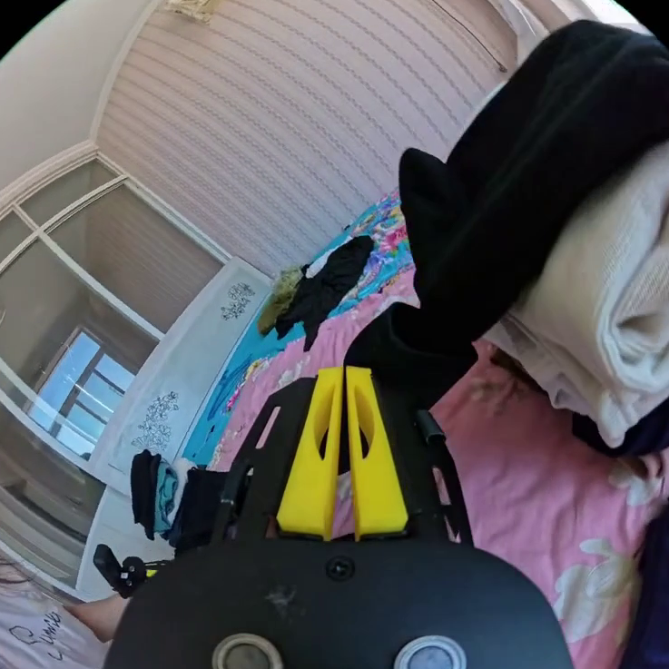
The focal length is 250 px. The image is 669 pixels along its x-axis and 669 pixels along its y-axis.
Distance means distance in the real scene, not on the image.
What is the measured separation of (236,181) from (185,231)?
66.6 cm

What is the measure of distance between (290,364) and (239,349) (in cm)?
95.7

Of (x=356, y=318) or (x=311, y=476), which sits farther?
(x=356, y=318)

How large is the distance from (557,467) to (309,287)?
1.110 meters

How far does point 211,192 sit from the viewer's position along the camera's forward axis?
5.351ft

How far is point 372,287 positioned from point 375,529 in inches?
29.20

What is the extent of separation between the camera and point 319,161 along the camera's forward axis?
134.5cm

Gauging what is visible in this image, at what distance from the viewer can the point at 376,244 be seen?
982 mm

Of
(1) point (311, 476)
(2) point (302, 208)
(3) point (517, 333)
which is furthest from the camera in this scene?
(2) point (302, 208)

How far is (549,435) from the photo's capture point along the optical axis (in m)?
0.192

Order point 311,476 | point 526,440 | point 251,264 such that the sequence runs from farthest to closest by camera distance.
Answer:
point 251,264
point 526,440
point 311,476

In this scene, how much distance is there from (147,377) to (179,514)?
90.0cm

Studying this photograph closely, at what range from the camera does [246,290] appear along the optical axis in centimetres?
193.7

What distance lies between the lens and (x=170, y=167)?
1492 millimetres

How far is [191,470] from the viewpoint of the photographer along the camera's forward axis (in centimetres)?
78.6

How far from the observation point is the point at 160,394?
1.267m

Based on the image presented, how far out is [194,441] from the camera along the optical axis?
1.182 m

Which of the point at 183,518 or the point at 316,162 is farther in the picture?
the point at 316,162

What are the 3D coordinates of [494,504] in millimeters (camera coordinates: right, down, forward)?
(163, 165, 188)

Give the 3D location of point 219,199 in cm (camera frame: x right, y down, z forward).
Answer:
(-84.4, -102.2, 166.1)

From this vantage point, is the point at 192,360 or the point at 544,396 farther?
the point at 192,360

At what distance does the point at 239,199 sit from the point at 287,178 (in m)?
0.415

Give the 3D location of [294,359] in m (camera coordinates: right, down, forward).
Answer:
(-0.131, 0.081, 0.822)
